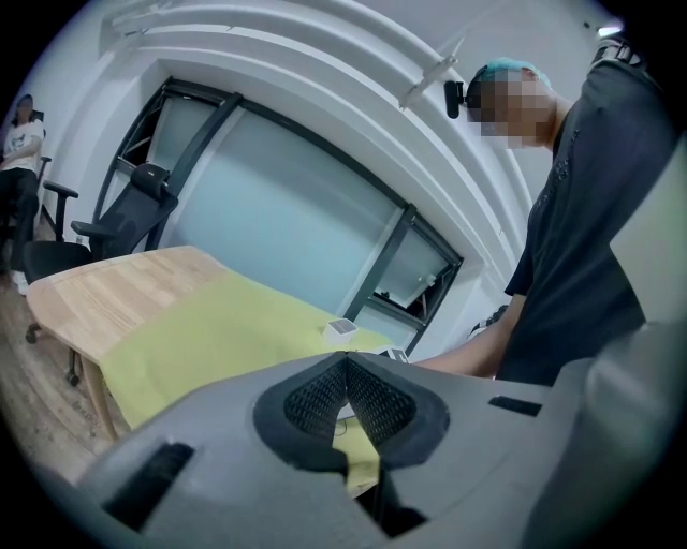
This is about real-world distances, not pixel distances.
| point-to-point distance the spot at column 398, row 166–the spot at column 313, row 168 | 60 centimetres. |
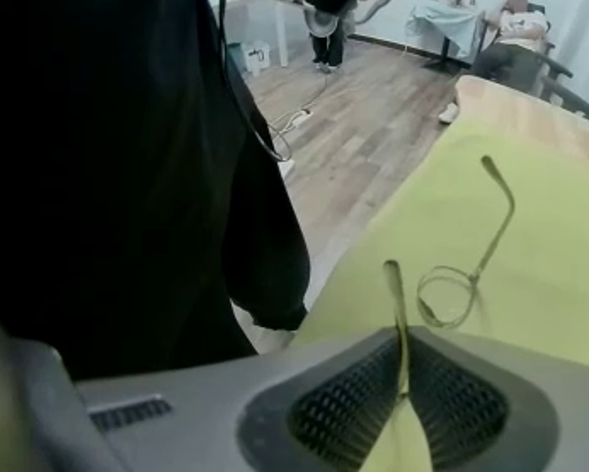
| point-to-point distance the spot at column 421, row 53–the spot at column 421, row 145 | 187 centimetres. |
